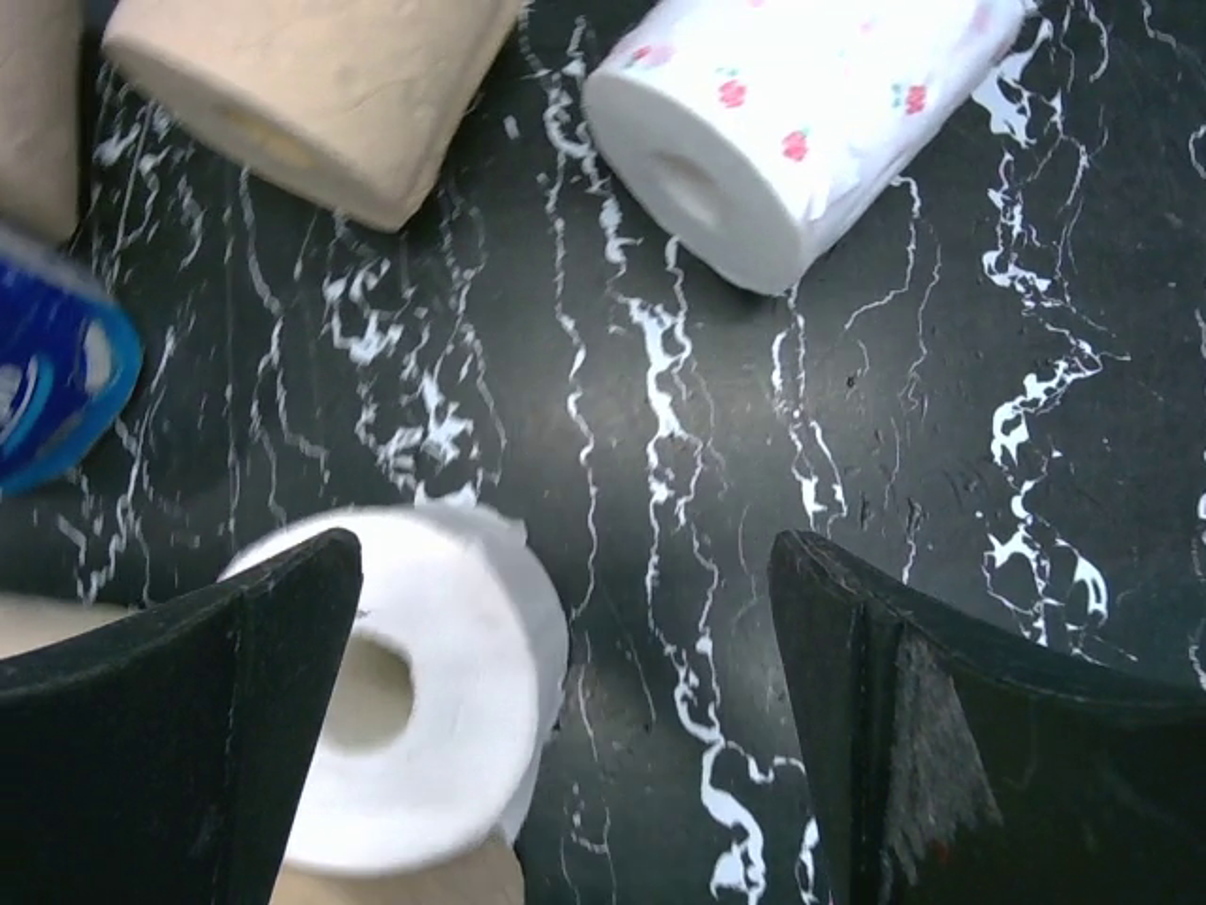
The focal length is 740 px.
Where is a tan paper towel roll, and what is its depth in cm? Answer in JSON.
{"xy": [342, 98], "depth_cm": 24.5}
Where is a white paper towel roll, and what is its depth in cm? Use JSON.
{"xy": [404, 792], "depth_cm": 22.0}
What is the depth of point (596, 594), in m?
0.323
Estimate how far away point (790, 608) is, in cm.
13.5
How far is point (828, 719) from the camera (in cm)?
11.4
